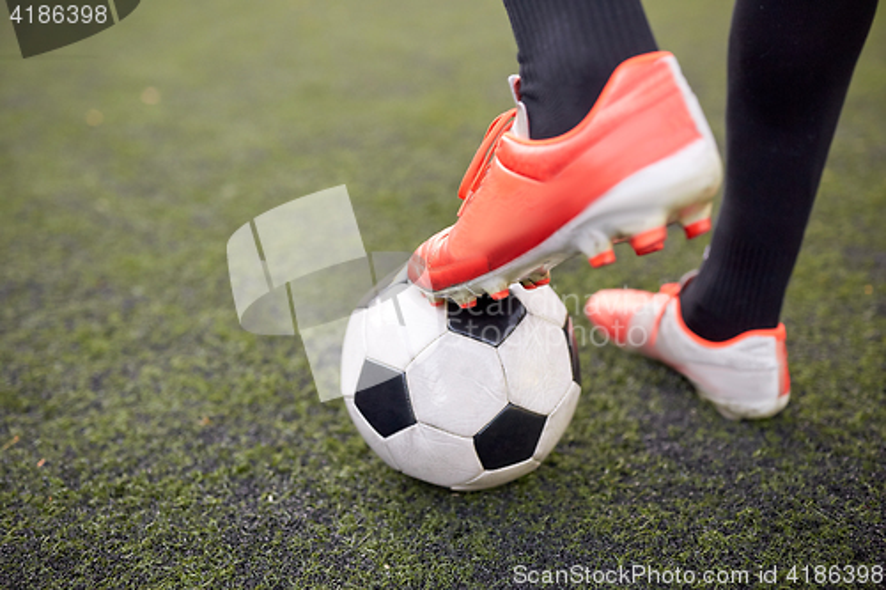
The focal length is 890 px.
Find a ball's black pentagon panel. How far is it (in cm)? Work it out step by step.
Pixel: (383, 399)
Opposite edges: (367, 360), (397, 431)
Size in the image = sqrt((397 - 367)^2 + (431 - 360)^2) = 77 px
Real size: about 7.5 cm
Depth = focal length * real size / size in the image = 890 * 7.5 / 77 = 86.7 cm
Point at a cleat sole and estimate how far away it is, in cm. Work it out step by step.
Pixel: (622, 215)
Opposite edges: (438, 296), (718, 162)
Size in the image = sqrt((718 - 438)^2 + (296 - 162)^2) = 310 px
Real size: about 24.2 cm
Depth = focal length * real size / size in the image = 890 * 24.2 / 310 = 69.5 cm
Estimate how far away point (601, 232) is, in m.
0.716
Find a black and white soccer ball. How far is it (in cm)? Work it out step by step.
Pixel: (461, 383)
Opposite edges: (342, 374), (578, 390)
Size in the image = sqrt((578 - 342)^2 + (390 - 374)^2) = 237 px
Real size: about 23.0 cm
Depth = focal length * real size / size in the image = 890 * 23.0 / 237 = 86.4 cm
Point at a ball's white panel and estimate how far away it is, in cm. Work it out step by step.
Pixel: (456, 385)
Opposite edges: (422, 351), (493, 417)
Size in the image = sqrt((493 - 422)^2 + (417 - 351)^2) = 97 px
Real size: about 9.2 cm
Depth = focal length * real size / size in the image = 890 * 9.2 / 97 = 84.4 cm
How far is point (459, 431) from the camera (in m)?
0.854
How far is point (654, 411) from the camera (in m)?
1.050
